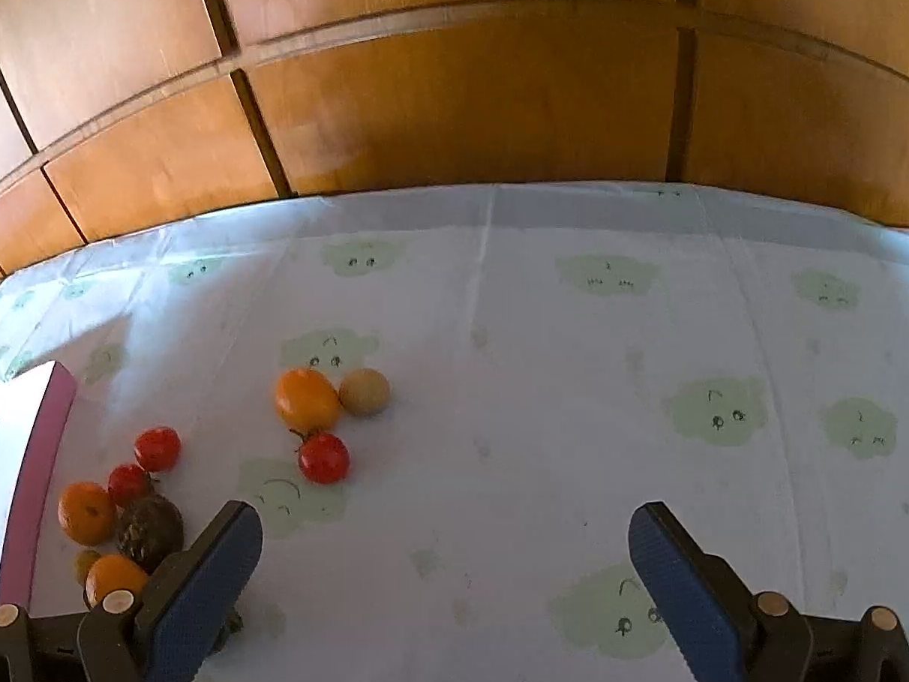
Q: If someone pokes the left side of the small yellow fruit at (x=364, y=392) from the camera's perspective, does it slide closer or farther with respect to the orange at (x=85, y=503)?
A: farther
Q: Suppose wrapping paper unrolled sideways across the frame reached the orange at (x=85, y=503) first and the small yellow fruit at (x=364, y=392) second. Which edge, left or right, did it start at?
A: left
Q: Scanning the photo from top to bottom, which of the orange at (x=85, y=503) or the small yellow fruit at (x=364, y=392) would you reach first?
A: the small yellow fruit
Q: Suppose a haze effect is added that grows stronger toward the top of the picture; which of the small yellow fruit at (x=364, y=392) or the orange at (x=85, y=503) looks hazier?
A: the small yellow fruit
